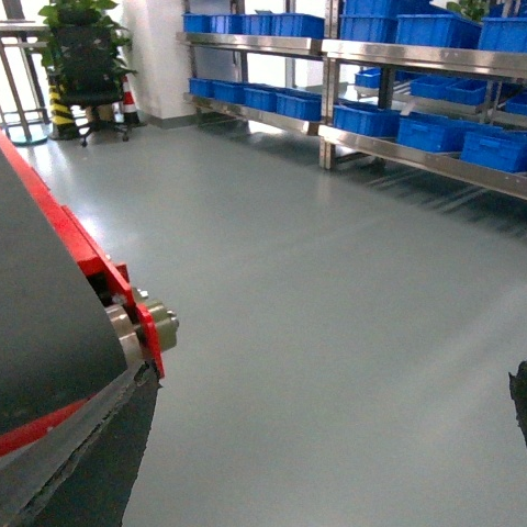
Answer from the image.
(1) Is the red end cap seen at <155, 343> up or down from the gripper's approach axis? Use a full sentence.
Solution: In gripper coordinates, pointing straight at the red end cap seen at <155, 343> requires the gripper to move down.
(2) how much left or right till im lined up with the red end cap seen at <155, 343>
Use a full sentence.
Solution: In the left-right direction, the red end cap seen at <155, 343> is displaced from the claw by 6.6 inches left.
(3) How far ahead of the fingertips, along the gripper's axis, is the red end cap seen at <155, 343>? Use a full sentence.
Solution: Along where the gripper points, the separation between its tips and the red end cap seen at <155, 343> is 11.9 inches.
